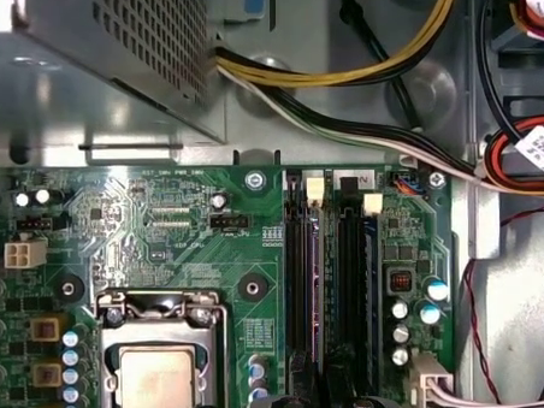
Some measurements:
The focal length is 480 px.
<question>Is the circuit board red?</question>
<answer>No, the circuit board is green.</answer>
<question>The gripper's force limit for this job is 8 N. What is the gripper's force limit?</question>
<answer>The gripper's force limit is 8 N.</answer>
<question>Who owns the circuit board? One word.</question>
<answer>Unknown</answer>
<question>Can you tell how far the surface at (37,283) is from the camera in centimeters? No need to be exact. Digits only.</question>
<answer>20</answer>
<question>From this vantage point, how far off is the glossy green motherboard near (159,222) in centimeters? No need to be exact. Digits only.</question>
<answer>19</answer>
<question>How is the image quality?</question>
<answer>Slightly soft and grainy</answer>
